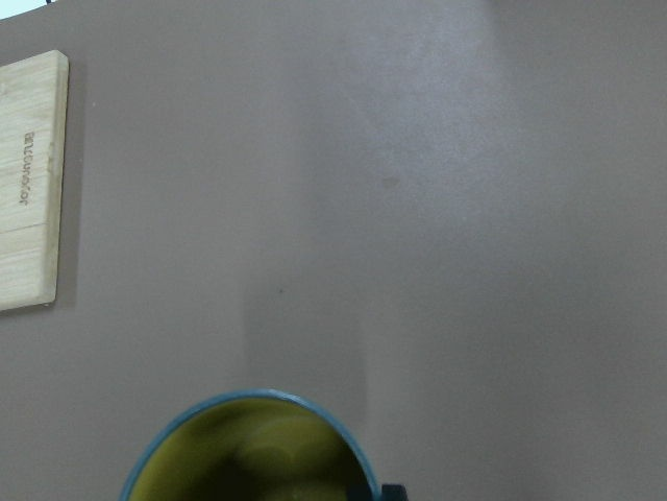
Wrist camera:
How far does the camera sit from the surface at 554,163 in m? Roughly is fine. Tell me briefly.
Close to 0.33 meters.

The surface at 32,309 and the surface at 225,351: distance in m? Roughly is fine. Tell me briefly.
Straight line: 0.18 meters.

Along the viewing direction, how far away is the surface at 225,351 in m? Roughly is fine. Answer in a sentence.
I'd say 0.35 meters.

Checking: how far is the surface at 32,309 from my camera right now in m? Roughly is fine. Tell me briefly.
About 0.41 meters from the camera.

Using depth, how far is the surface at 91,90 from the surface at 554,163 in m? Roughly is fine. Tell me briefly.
Around 0.41 meters, point to point.

